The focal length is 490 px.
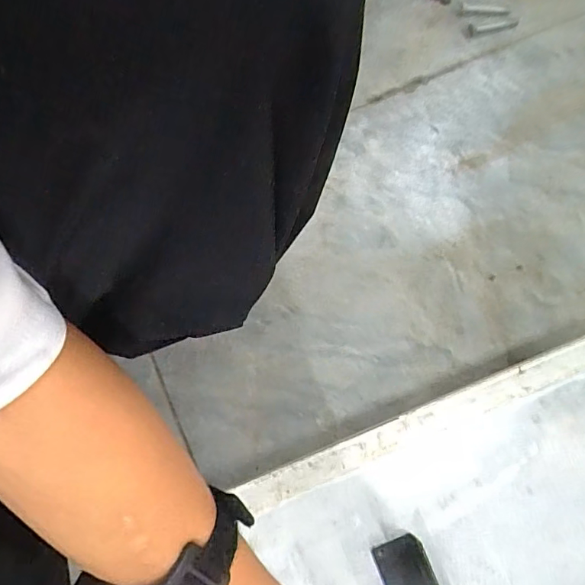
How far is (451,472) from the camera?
461 mm

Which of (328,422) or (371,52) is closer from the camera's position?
(328,422)

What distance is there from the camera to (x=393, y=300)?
0.516m

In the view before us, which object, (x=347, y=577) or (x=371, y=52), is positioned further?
(x=371, y=52)

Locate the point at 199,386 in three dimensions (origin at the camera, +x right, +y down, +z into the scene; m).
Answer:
(-0.094, 0.094, 0.493)

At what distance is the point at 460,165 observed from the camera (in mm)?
545

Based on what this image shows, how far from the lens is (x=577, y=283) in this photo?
521 millimetres

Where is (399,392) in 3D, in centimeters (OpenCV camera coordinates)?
(10.9, 10.1, 49.6)

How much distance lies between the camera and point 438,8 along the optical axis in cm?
59.6

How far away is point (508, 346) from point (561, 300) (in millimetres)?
80

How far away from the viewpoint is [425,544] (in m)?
0.448

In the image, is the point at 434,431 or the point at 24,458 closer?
the point at 24,458

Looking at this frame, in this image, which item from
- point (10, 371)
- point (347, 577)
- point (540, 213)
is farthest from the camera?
point (540, 213)

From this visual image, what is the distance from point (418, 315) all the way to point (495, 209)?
5.94 inches

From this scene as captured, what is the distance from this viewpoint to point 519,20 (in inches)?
23.17

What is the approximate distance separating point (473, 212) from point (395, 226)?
3.52 inches

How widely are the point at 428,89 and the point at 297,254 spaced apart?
0.813ft

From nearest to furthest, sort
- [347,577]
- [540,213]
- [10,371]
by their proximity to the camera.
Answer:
[10,371]
[347,577]
[540,213]

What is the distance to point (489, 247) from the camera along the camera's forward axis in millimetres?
532

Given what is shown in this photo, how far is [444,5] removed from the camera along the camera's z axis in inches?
23.49

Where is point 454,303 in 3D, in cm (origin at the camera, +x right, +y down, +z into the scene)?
(17.1, 1.2, 51.3)

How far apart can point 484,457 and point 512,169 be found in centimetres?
31.2

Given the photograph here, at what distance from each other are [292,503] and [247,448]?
70 millimetres
